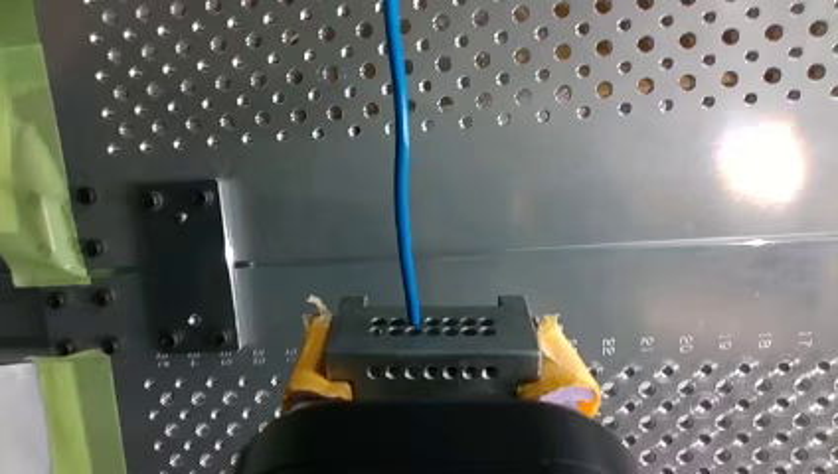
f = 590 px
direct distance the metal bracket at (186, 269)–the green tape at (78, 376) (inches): 4.1
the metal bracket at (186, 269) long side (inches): 3.8
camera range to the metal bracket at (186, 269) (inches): 13.5
